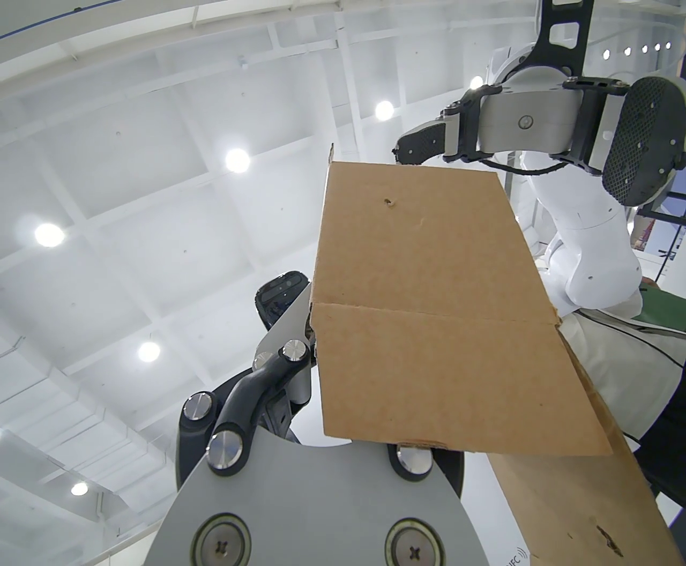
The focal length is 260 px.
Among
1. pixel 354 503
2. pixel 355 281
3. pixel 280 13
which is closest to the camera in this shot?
pixel 354 503

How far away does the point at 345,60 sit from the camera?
10.965 feet

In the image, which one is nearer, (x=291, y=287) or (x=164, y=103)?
(x=291, y=287)

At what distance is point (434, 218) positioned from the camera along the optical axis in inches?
3.81

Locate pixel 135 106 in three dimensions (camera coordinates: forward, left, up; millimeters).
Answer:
(3079, 2379, 2086)

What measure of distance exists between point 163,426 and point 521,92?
659.4 centimetres

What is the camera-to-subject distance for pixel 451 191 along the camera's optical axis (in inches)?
4.19

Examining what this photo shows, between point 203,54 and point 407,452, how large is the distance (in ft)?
13.94

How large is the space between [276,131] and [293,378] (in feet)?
13.56

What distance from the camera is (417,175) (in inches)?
4.50

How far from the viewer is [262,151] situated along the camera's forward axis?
3660 mm

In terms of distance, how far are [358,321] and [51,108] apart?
4.67 meters

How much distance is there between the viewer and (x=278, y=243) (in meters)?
4.29

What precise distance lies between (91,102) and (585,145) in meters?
4.48

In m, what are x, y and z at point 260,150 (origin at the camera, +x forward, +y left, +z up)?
(3.649, 0.965, 1.756)

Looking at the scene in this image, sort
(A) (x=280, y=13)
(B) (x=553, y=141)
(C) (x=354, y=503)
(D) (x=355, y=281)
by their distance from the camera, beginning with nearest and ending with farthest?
(C) (x=354, y=503)
(D) (x=355, y=281)
(B) (x=553, y=141)
(A) (x=280, y=13)

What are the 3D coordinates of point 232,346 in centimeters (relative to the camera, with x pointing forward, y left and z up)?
(483.0, 178.9, -135.2)

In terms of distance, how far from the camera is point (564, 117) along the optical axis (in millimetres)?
137

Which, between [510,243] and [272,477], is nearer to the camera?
[272,477]

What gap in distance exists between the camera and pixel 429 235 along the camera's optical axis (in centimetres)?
9.2

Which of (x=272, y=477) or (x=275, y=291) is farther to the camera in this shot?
(x=275, y=291)

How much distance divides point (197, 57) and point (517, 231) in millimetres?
4211

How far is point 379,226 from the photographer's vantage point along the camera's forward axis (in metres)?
0.09
